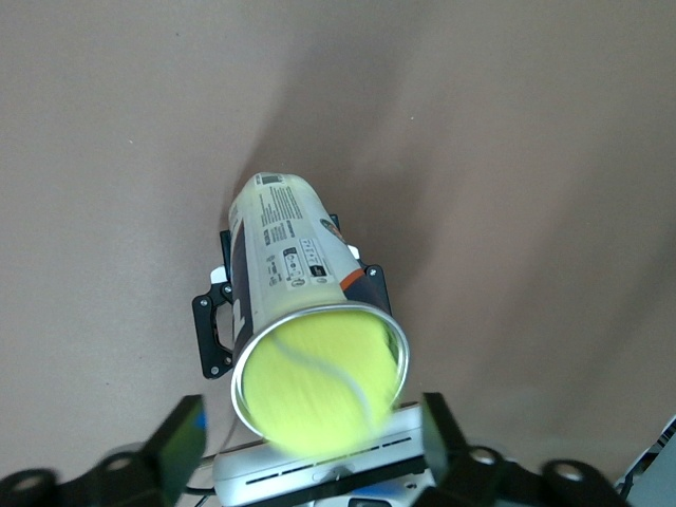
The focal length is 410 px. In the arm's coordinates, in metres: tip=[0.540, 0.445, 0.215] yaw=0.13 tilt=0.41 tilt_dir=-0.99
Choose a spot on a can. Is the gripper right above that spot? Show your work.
Can: at (294, 268)
Where the gripper would land: (313, 403)
Gap right in the picture ≈ -0.001 m
Gap up in the picture ≈ 0.043 m
Picture right, in the arm's axes = (cos(yaw), sin(yaw)) = (cos(0.13), sin(0.13)) = (0.992, 0.130)
Picture up, in the arm's axes = (-sin(yaw), cos(yaw)) = (-0.130, 0.992)
Move = gap right × picture right + gap up × picture up = -0.001 × (0.992, 0.130) + 0.043 × (-0.130, 0.992) = (-0.007, 0.043) m
Target = tip + move = (0.540, 0.445) + (-0.007, 0.043) = (0.533, 0.488) m
Distance to move = √((-0.007)² + 0.043²) = 0.044 m
Lined up (within 0.02 m)? 0.044 ≥ 0.02, so no
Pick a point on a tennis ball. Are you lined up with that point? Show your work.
Tennis ball: at (320, 386)
Where the gripper would land: (313, 403)
Gap right in the picture ≈ 0.002 m
Gap up in the picture ≈ 0.014 m
Picture right, in the arm's axes = (cos(yaw), sin(yaw)) = (cos(0.13), sin(0.13)) = (0.992, 0.130)
Picture up, in the arm's axes = (-sin(yaw), cos(yaw)) = (-0.130, 0.992)
Move = gap right × picture right + gap up × picture up = 0.002 × (0.992, 0.130) + 0.014 × (-0.130, 0.992) = (0.000, 0.014) m
Target = tip + move = (0.540, 0.445) + (0.000, 0.014) = (0.540, 0.459) m
Distance to move = √(0.000² + 0.014²) = 0.014 m
Lined up (within 0.02 m)? 0.014 < 0.02, so yes
